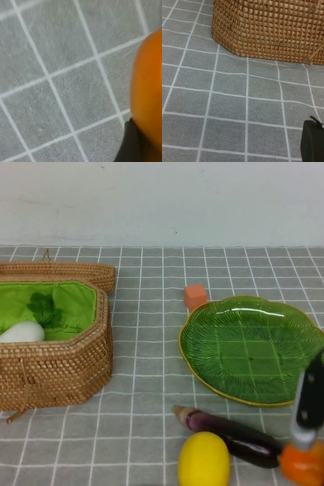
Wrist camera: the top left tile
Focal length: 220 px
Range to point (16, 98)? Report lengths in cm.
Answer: Maybe 18.3 centimetres.
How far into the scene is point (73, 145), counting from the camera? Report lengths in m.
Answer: I'd estimate 0.190 metres.
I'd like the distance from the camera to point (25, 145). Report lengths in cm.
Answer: Approximately 19.1 centimetres.
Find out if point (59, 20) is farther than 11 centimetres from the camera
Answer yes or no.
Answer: Yes
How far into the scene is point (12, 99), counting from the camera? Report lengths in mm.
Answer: Somewhere near 183 millimetres.
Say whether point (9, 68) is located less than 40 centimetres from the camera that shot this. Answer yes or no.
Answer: Yes
